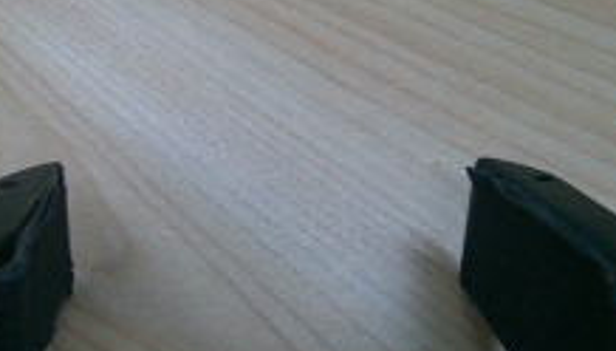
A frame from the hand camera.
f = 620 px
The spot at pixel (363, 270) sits 0.11 meters from the camera.
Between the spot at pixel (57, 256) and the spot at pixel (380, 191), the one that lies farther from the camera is the spot at pixel (380, 191).
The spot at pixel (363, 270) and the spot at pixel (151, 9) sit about 0.07 meters from each other.
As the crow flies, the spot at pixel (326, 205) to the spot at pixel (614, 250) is 0.05 meters.
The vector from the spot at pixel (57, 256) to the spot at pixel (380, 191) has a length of 0.06 meters.
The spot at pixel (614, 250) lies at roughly 0.07 meters from the camera.
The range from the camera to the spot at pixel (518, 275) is 0.08 meters.
